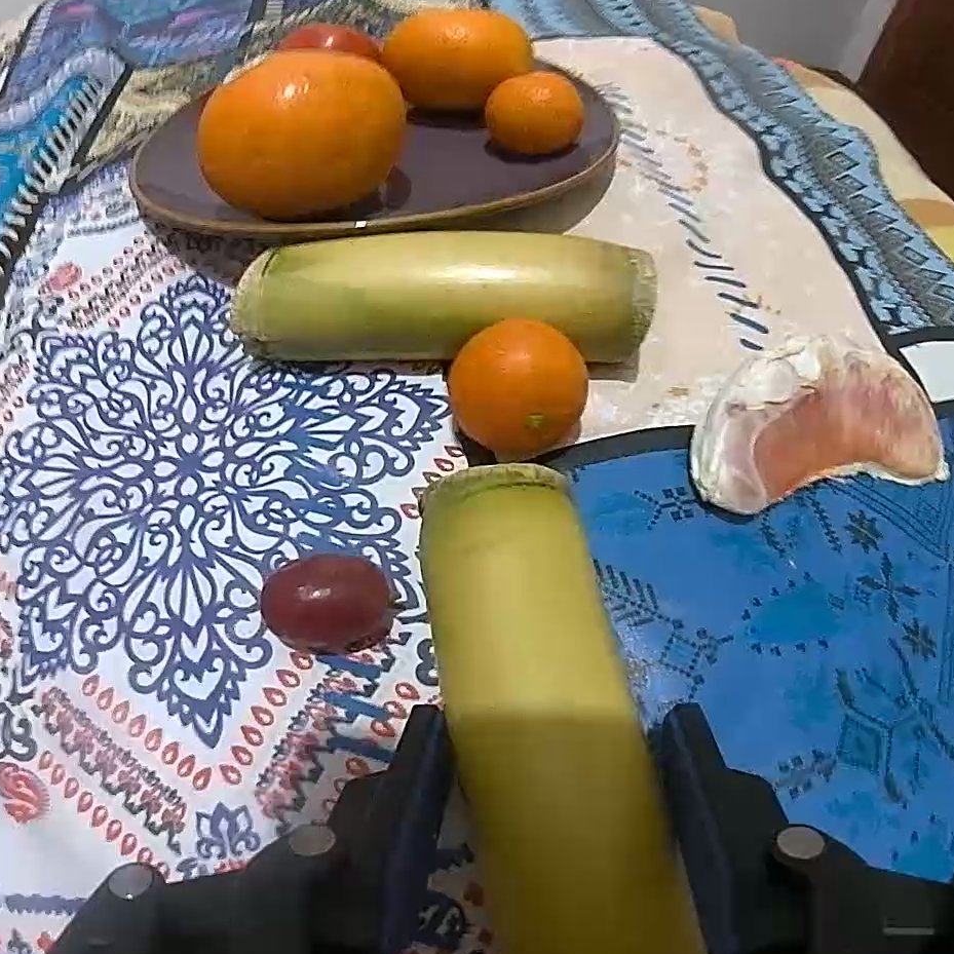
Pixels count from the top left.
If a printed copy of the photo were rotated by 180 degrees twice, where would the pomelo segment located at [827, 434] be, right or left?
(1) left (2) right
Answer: 2
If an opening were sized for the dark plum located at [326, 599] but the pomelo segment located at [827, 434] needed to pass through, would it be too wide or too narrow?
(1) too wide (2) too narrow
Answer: 2
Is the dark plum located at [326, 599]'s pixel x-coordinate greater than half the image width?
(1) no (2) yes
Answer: 1
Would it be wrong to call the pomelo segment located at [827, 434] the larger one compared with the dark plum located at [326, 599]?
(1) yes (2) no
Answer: 2
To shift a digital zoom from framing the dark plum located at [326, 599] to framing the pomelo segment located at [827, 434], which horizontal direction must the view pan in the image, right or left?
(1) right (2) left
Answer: 1
